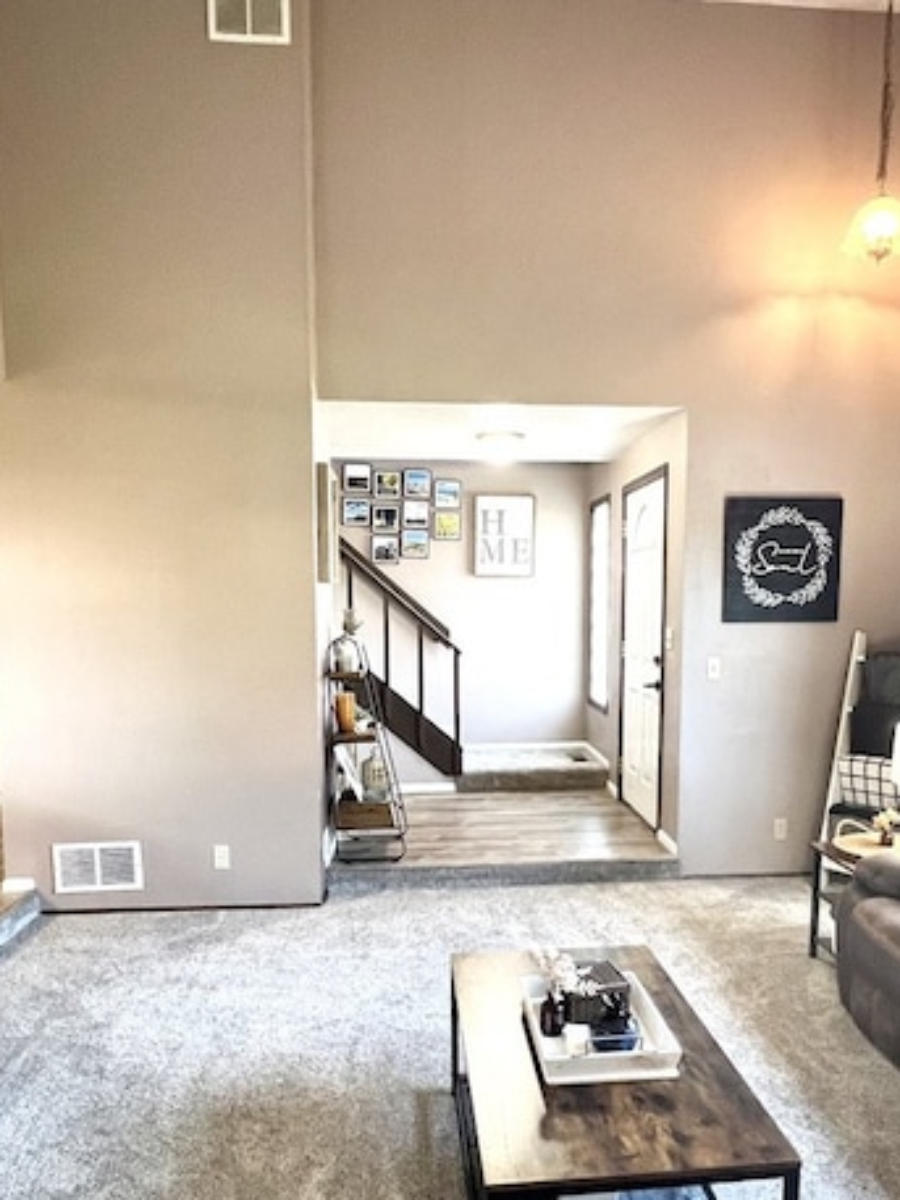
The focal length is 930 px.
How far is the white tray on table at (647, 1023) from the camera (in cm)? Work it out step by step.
Edge pixels: (528, 1035), (675, 1036)
Physical size: about 33.4 cm
Size in pixels = sqrt((675 - 528)^2 + (1036 - 1035)^2) = 147 px
Depth = focal length * physical size / size in pixels = 930 * 33.4 / 147 = 211.3 cm
